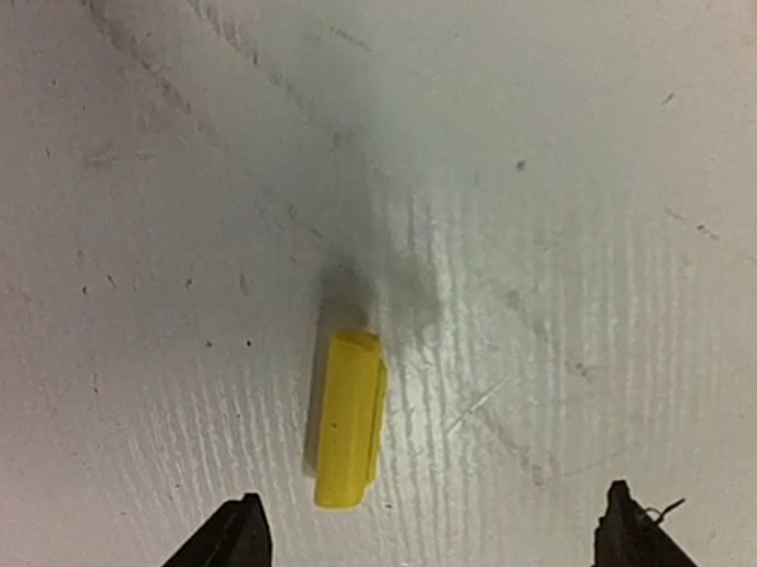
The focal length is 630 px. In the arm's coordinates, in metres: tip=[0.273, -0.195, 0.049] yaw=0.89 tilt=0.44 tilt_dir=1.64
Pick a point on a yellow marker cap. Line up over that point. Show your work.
Yellow marker cap: pixel (349, 418)
Going straight down, the gripper lands at: (371, 409)
Gap right in the picture ≈ -0.005 m
Gap up in the picture ≈ -0.002 m
Picture right, in the arm's axes = (cos(yaw), sin(yaw)) = (cos(0.89), sin(0.89)) = (0.629, 0.777)
Picture up, in the arm's axes = (-sin(yaw), cos(yaw)) = (-0.777, 0.629)
Move = gap right · picture right + gap up · picture up = -0.005 · (0.629, 0.777) + (-0.002) · (-0.777, 0.629) = (-0.002, -0.005) m
New position = tip + move = (0.273, -0.195) + (-0.002, -0.005) = (0.271, -0.200) m
Distance to move = √((-0.002)² + (-0.005)²) = 0.005 m
Lined up before the move (within 0.02 m)? 0.005 < 0.02, so yes
